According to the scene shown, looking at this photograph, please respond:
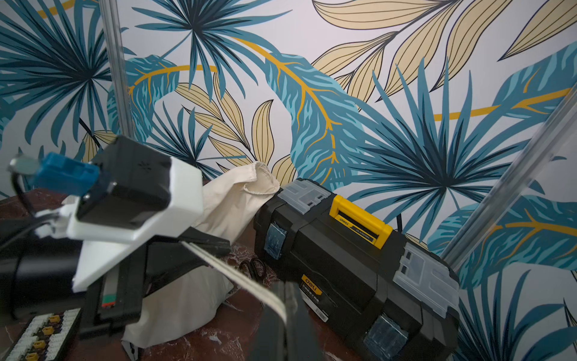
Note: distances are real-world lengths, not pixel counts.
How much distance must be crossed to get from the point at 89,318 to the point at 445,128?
666mm

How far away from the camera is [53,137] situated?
0.632 meters

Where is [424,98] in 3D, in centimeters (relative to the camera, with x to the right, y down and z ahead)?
(34.3, -17.9, 49.3)

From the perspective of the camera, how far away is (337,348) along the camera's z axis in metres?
0.415

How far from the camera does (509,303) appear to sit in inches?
16.28

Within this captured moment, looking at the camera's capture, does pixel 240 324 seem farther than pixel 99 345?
Yes

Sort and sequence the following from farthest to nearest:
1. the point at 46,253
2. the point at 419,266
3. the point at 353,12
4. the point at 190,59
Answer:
1. the point at 190,59
2. the point at 353,12
3. the point at 419,266
4. the point at 46,253

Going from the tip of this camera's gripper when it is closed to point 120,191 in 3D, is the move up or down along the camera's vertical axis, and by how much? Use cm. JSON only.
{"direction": "up", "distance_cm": 4.5}

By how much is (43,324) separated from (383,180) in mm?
768

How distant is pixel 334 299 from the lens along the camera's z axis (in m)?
0.400

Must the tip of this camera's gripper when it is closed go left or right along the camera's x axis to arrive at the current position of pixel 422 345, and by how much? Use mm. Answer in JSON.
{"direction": "right", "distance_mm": 211}

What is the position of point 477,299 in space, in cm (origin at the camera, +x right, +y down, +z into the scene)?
(46.6, 27.3, 48.6)

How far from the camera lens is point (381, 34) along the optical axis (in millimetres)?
476

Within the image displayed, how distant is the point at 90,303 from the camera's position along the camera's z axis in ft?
0.380

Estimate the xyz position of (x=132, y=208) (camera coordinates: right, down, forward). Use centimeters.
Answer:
(-6.9, 1.3, 9.2)

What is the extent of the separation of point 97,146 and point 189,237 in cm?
86.2

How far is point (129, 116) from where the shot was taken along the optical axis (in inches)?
31.61

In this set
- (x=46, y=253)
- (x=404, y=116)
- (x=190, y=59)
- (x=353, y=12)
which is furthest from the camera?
(x=190, y=59)

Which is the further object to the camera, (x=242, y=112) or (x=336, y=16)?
(x=242, y=112)

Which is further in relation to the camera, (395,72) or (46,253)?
(395,72)

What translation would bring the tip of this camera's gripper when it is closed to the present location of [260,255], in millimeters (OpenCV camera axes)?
(-63, 142, 443)

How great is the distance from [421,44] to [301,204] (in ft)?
1.427

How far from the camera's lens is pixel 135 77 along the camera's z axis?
0.734 meters

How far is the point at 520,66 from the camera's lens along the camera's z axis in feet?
1.379

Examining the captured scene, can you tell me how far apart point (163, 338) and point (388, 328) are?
38.1 cm

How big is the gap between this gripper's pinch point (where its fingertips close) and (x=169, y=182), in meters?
0.077

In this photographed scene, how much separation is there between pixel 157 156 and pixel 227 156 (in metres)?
0.649
